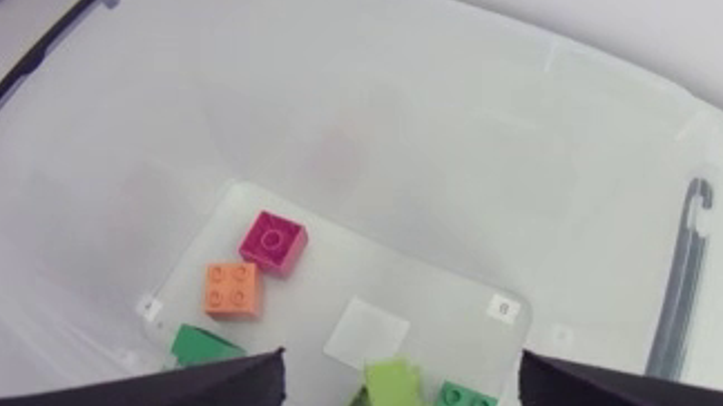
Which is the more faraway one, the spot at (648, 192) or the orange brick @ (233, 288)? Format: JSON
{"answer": "orange brick @ (233, 288)"}
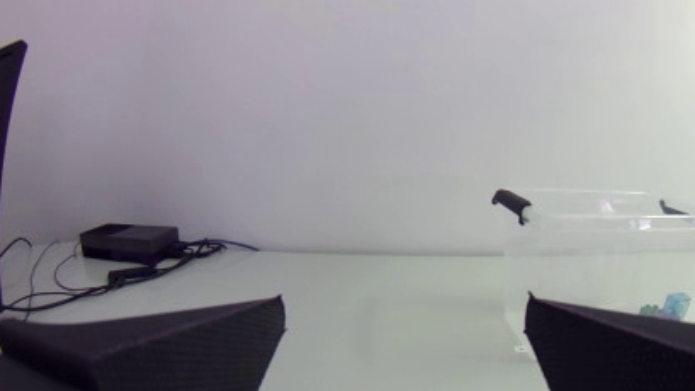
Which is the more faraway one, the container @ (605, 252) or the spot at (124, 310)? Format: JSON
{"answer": "spot at (124, 310)"}
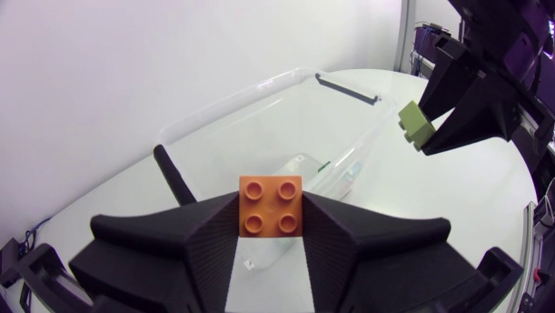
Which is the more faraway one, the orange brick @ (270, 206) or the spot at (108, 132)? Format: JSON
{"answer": "spot at (108, 132)"}
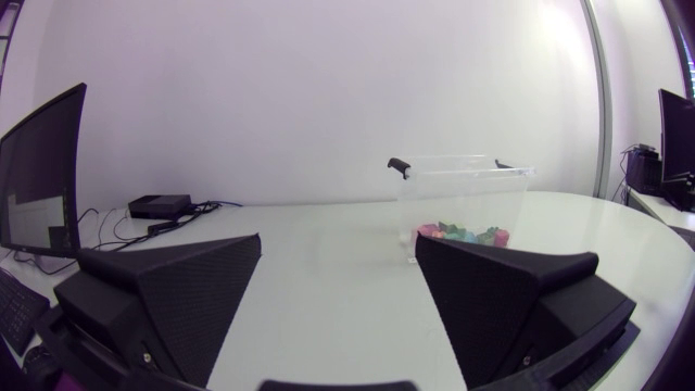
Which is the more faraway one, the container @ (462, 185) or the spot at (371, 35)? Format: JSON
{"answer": "spot at (371, 35)"}
